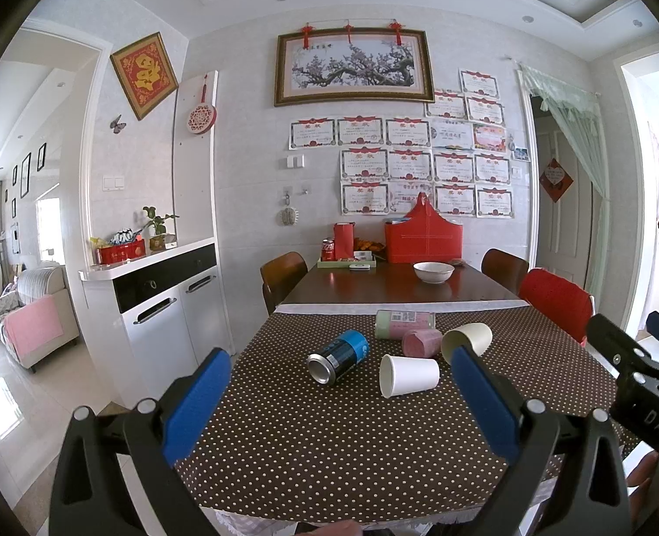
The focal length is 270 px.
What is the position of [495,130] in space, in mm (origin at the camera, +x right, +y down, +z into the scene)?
(1042, -878, 1299)

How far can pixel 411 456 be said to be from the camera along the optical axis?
10.88 inches

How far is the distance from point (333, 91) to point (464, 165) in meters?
0.906

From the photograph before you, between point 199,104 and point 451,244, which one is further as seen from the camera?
point 199,104

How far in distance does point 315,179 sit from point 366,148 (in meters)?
0.351

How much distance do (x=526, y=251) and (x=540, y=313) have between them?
3.563 feet

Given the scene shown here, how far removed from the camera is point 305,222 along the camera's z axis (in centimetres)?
158.4

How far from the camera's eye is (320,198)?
1542mm

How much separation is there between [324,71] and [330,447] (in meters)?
1.783

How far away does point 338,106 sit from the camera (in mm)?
1400

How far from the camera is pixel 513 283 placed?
1.004 meters

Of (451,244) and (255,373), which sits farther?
(451,244)

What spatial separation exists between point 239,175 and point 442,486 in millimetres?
1734

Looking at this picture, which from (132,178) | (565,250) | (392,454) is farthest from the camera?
(565,250)

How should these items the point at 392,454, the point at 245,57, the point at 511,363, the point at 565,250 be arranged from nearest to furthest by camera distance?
the point at 392,454 → the point at 511,363 → the point at 245,57 → the point at 565,250

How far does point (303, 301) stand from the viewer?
875mm

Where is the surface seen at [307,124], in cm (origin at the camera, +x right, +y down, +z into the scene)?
(-13.8, -86.0, 144.7)

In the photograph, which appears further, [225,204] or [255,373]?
[225,204]

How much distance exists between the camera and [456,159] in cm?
138.8

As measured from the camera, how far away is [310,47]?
51.12 inches

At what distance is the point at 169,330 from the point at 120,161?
3.223 feet

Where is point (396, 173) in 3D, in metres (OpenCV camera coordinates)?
(0.381, -0.550, 1.457)

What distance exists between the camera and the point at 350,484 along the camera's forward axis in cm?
24.3
